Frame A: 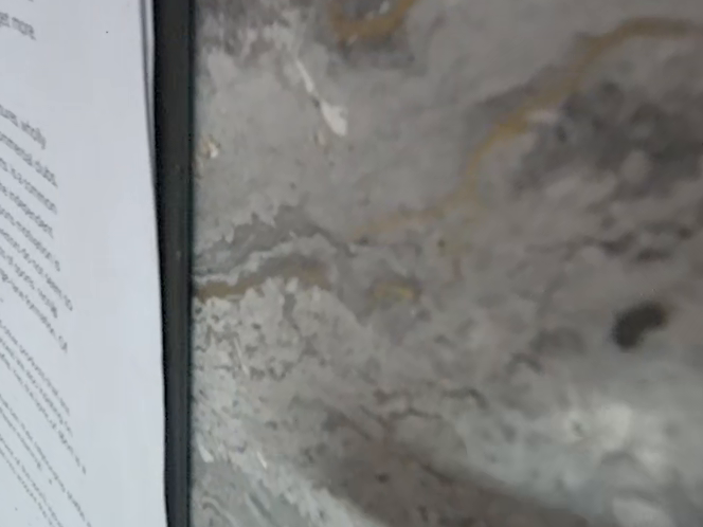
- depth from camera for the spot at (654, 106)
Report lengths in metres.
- About 0.055 m
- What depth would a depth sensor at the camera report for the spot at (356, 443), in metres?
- About 0.093 m
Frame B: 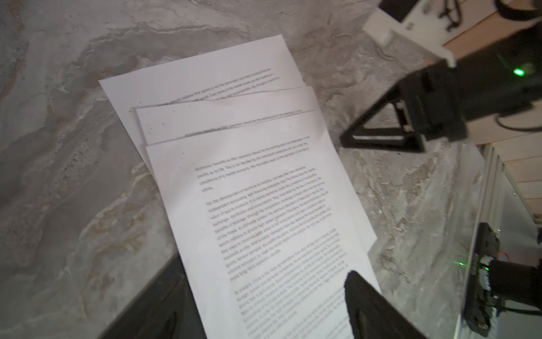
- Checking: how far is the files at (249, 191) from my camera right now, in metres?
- About 0.204 m
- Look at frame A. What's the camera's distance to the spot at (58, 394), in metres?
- About 0.160 m
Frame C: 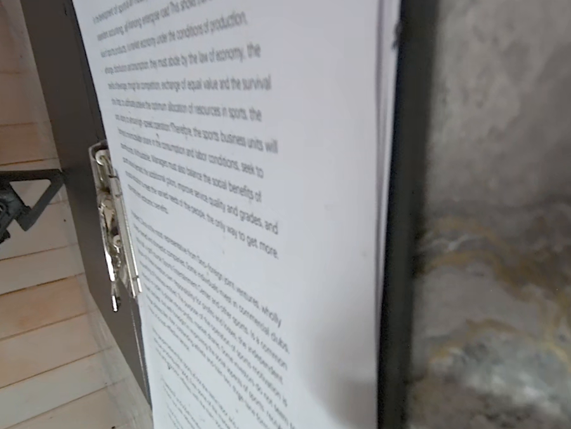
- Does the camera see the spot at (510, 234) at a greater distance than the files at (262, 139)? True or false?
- False
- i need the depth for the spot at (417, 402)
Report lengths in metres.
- About 0.081 m
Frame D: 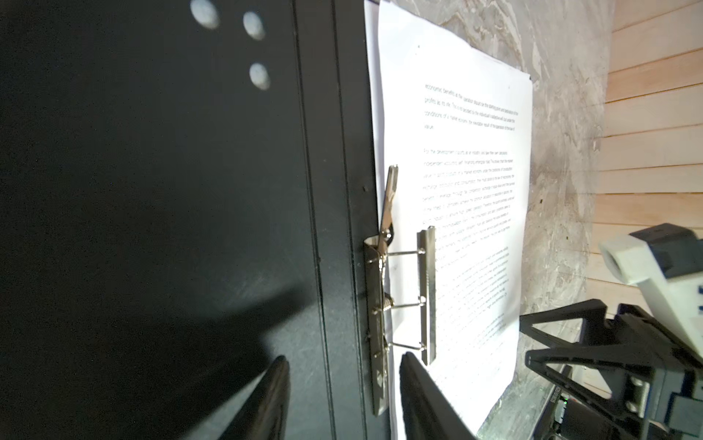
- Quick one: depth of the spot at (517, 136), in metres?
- About 0.233 m
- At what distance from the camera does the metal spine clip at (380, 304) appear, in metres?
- About 0.125 m
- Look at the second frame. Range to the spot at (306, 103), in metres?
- About 0.254 m
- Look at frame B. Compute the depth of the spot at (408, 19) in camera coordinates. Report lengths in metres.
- About 0.178 m
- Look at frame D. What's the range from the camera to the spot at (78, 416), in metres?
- About 0.067 m
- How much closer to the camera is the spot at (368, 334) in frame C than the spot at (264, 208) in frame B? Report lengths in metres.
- 0.122 m
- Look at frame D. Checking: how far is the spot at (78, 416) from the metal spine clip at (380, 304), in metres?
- About 0.108 m
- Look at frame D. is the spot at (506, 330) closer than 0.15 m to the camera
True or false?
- False
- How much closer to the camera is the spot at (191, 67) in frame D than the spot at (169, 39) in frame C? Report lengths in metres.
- 0.058 m
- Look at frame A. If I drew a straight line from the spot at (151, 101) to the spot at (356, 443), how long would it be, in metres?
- About 0.051 m
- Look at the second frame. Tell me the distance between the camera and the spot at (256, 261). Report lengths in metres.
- About 0.196 m
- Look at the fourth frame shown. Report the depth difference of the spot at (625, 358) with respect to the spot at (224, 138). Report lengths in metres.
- About 0.104 m
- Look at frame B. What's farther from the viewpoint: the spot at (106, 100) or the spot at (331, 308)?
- The spot at (331, 308)
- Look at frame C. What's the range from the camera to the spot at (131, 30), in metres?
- About 0.165 m
